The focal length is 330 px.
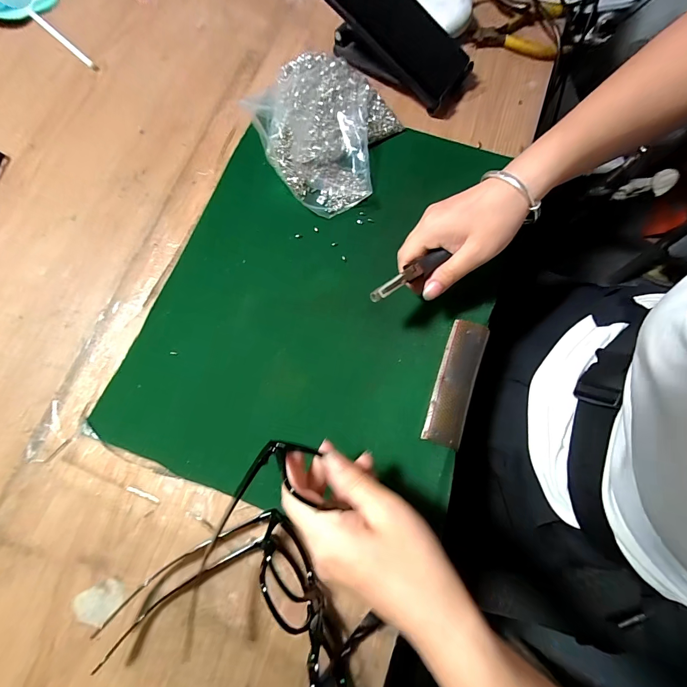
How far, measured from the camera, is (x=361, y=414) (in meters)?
0.310

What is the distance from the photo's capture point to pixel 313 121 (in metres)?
0.351

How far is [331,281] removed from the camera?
1.103 ft

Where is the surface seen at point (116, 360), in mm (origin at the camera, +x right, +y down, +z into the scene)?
(-217, 17, 319)

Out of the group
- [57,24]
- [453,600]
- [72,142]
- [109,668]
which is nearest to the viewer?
[453,600]

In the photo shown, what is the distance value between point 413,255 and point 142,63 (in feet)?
1.379

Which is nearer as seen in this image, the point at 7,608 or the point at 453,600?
the point at 453,600

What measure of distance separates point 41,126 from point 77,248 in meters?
0.174

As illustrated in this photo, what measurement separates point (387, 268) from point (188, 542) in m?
0.306

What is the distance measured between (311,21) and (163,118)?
212mm

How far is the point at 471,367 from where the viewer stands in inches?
12.26

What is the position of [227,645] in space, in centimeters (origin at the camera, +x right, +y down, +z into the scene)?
(-9.2, 24.0, 26.4)

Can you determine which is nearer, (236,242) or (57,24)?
(236,242)

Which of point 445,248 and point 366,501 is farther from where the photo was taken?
point 445,248

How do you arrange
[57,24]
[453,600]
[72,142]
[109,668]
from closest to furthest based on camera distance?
[453,600] < [109,668] < [72,142] < [57,24]

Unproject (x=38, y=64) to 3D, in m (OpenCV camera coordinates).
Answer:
(-0.374, -0.342, 0.407)

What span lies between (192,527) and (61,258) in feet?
0.980

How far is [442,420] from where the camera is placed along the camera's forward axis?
297 millimetres

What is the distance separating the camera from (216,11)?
1.378ft

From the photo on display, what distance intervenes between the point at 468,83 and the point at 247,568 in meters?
0.550

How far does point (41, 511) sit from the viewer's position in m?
0.291

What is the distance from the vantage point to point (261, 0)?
43.3 centimetres

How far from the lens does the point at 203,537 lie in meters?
0.281
